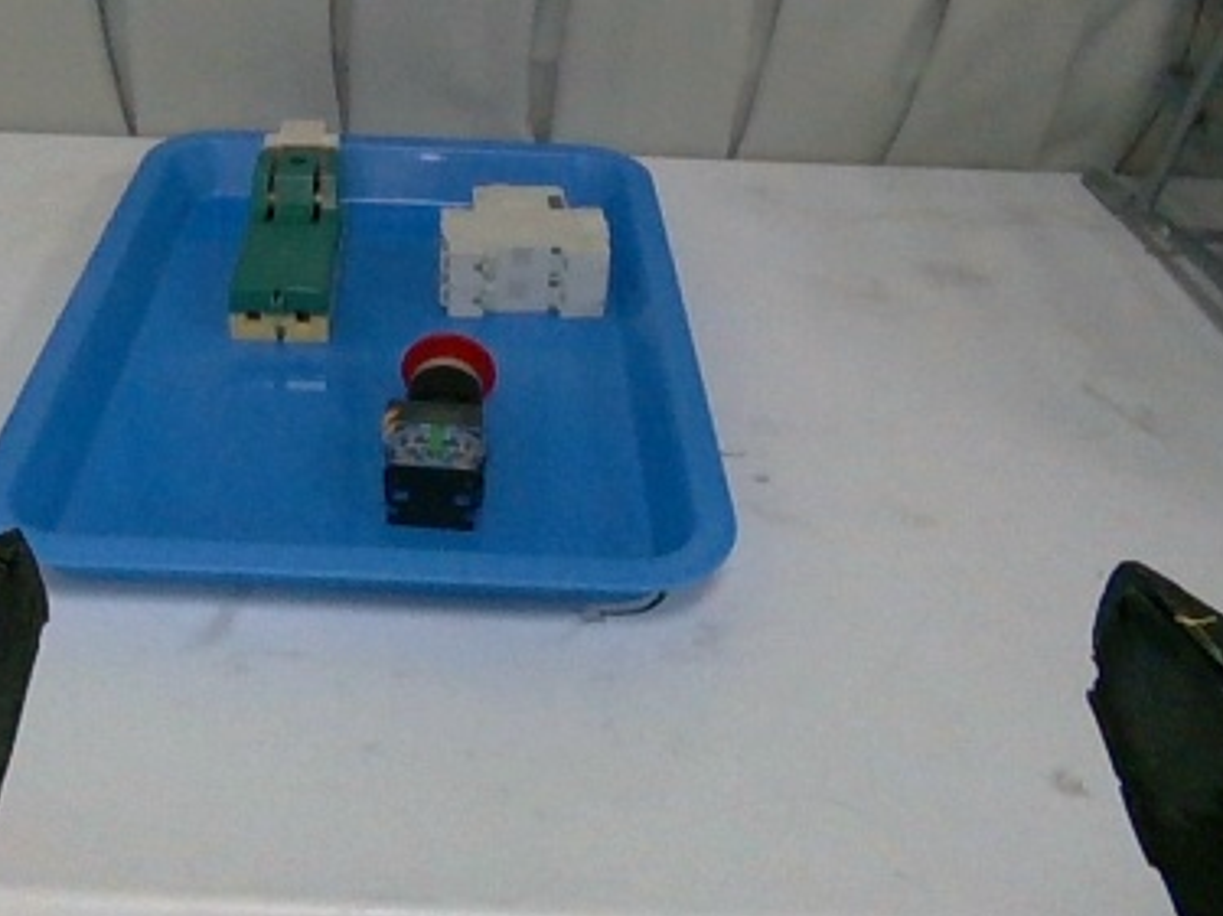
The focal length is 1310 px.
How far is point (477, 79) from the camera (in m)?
0.719
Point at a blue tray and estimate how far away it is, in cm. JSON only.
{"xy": [203, 454], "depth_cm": 51.7}
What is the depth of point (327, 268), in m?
0.583
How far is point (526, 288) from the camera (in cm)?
60.3
